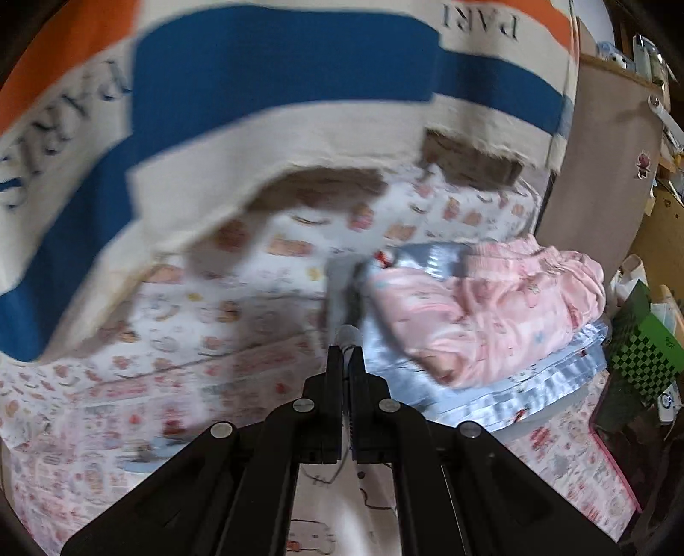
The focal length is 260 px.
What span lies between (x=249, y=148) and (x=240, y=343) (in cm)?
23.3

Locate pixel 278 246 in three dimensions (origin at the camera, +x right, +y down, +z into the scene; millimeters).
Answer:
(-58, -36, 240)

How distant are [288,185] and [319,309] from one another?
0.494 feet

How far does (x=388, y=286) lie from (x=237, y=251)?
139mm

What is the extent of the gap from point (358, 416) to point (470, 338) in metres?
0.090

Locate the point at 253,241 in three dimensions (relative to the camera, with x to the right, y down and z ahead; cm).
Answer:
(-7.8, -3.9, 22.4)

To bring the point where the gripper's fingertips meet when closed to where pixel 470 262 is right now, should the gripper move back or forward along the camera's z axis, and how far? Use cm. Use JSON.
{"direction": "forward", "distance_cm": 6.0}

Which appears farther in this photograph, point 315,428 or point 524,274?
point 524,274

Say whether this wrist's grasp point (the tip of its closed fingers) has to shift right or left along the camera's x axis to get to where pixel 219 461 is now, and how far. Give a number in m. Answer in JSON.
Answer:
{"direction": "left", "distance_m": 0.032}

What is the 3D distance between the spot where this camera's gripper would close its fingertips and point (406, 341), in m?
0.044

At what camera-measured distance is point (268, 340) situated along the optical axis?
0.967 feet

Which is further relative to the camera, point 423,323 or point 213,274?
point 213,274

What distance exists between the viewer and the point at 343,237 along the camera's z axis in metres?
0.266

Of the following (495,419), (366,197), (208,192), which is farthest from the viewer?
(366,197)

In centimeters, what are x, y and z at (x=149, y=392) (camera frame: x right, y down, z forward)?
(-21.0, 11.8, 21.4)

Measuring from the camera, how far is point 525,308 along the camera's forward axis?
6.38 inches

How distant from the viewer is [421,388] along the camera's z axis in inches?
6.34

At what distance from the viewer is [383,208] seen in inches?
10.32

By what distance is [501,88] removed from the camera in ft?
0.580

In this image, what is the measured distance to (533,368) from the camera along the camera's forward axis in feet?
0.558

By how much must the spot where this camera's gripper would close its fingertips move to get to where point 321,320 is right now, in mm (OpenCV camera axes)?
(-23, 7, 184)

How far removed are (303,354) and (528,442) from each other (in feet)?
0.905

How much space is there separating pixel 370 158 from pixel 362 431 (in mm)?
150

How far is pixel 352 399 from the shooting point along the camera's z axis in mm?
85

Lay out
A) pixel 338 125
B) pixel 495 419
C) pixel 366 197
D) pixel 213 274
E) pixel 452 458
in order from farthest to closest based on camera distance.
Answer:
pixel 366 197, pixel 213 274, pixel 495 419, pixel 338 125, pixel 452 458

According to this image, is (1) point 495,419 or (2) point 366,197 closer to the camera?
(1) point 495,419

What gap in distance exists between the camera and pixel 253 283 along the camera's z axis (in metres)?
0.250
